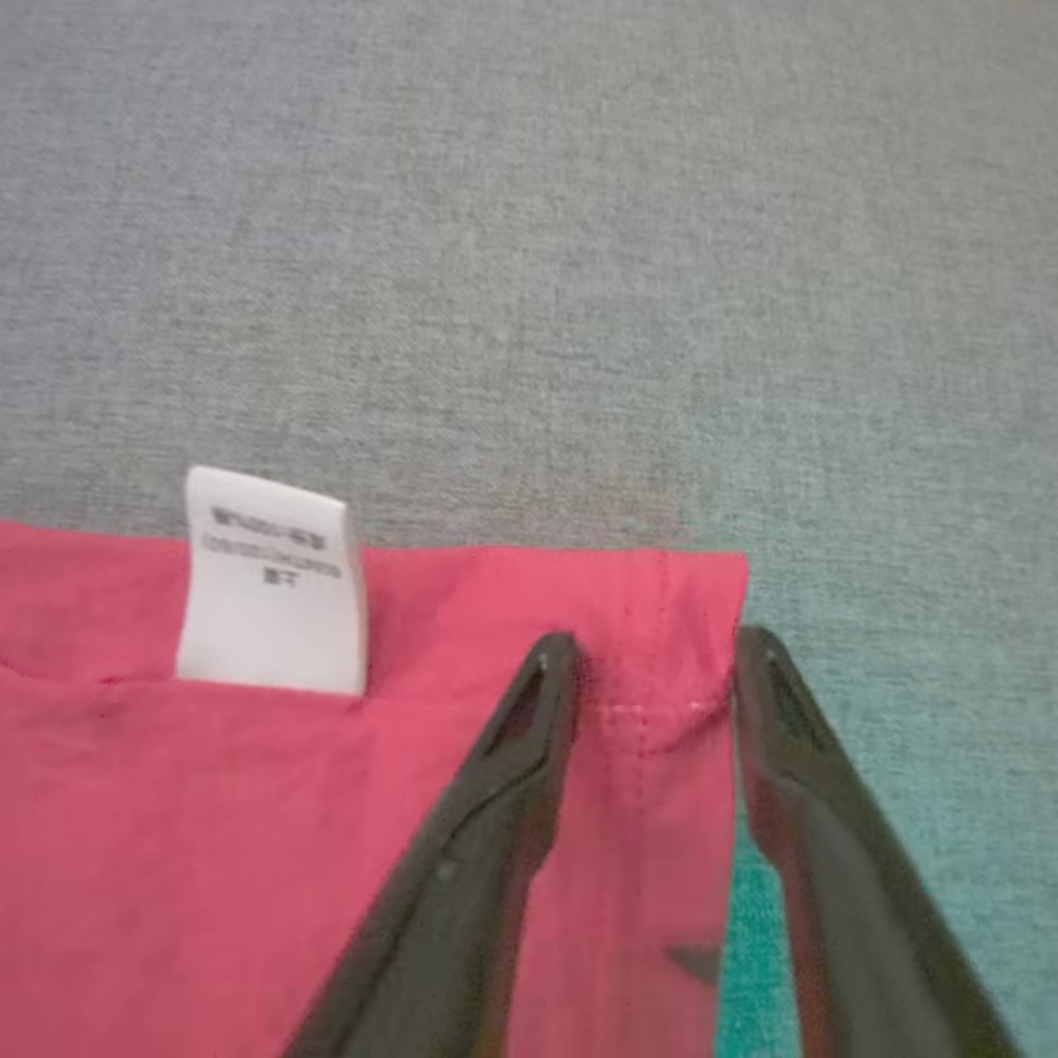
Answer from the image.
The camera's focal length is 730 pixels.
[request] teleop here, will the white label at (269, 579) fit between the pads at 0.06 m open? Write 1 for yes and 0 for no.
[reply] 1
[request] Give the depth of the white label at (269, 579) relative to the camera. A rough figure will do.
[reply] 10 cm from the camera.
